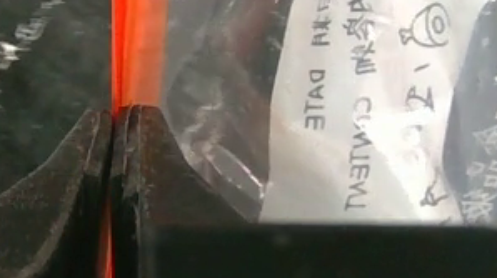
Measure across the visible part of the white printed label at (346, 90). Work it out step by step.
True size ≈ 5.2 cm
Endpoints: (278, 76), (448, 111)
Size in pixels = √((448 - 278)² + (111 - 76)²) = 174 px
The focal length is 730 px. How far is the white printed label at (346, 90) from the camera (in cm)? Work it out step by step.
Depth = focal length × true size / size in pixels = 730 × 5.2 / 174 = 21.8 cm
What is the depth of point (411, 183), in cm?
22.0
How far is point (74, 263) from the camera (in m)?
0.088
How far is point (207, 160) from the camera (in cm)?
24.7
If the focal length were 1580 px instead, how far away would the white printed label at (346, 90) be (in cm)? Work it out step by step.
Depth = focal length × true size / size in pixels = 1580 × 5.2 / 174 = 47.2 cm
